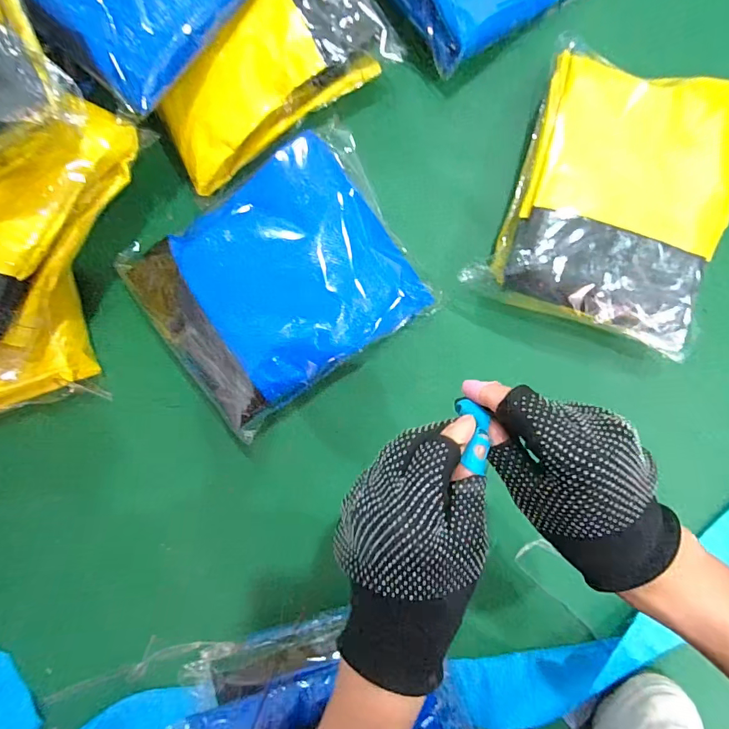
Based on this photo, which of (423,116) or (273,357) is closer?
(273,357)

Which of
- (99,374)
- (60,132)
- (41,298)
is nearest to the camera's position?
(60,132)

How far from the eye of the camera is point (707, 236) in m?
0.398

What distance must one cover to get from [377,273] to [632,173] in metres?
0.246

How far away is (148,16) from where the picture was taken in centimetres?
37.6

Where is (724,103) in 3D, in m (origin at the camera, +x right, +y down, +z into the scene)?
(0.329, -0.239, 0.396)

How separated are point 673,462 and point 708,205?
0.270 meters

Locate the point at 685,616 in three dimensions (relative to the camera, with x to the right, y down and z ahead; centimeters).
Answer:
(16.0, 12.5, 21.6)

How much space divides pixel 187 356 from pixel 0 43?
26.5 cm

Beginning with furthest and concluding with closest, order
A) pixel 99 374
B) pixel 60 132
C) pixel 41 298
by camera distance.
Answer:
pixel 99 374
pixel 41 298
pixel 60 132

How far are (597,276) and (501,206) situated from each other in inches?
5.75

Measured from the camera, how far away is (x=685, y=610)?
0.216 meters

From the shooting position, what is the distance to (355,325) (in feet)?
1.422

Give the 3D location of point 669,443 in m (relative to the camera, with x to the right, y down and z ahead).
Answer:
(0.339, 0.087, 0.480)

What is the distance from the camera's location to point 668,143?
0.389 metres

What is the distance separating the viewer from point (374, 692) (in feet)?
0.735

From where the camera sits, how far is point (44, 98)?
32.3cm

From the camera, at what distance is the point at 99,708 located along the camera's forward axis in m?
0.489

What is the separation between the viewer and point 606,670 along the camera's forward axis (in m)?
0.464

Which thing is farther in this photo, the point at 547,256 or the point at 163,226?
the point at 163,226

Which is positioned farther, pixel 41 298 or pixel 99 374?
pixel 99 374

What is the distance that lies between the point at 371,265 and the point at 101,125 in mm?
283

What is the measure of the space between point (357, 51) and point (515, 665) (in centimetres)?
66.9
